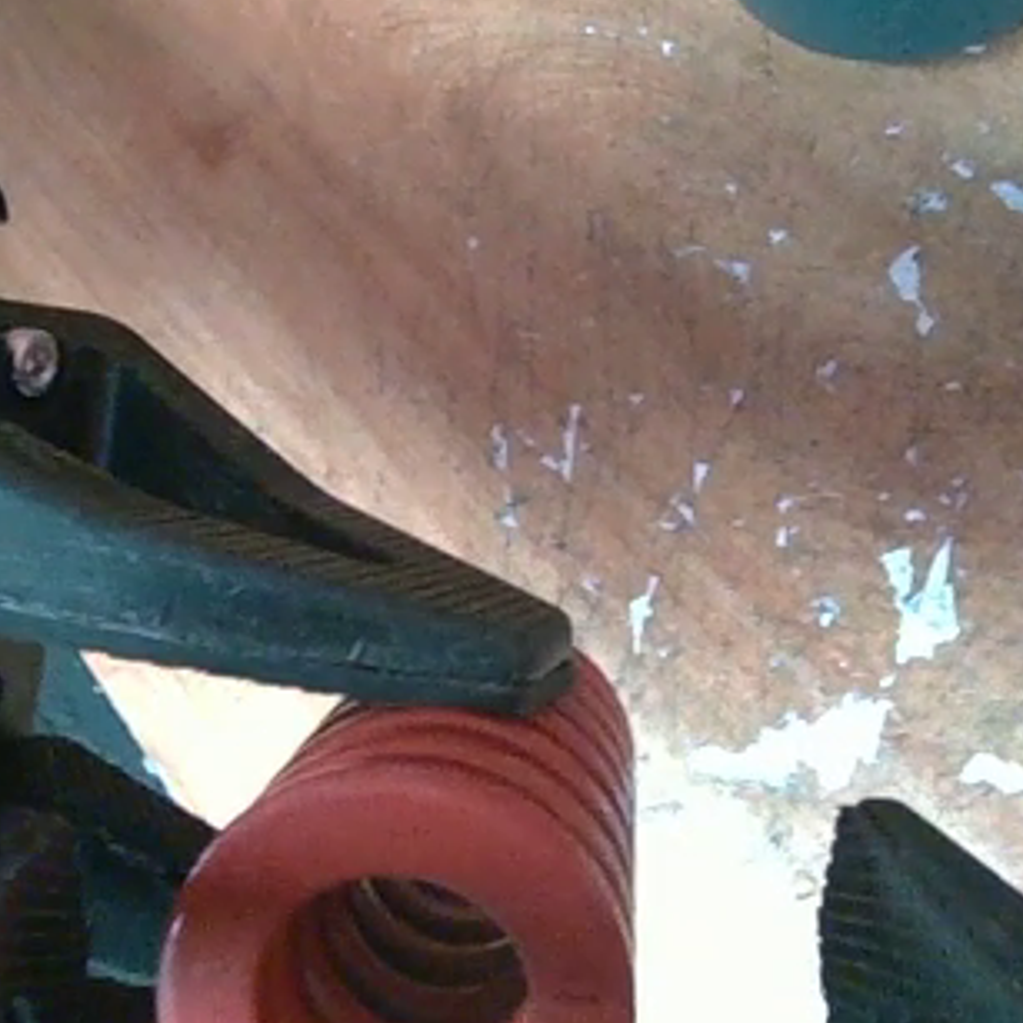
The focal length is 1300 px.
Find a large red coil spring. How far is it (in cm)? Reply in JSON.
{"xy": [404, 961], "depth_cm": 9.1}
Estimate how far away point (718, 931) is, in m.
0.230
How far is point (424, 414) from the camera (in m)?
0.288
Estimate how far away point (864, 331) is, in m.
0.239
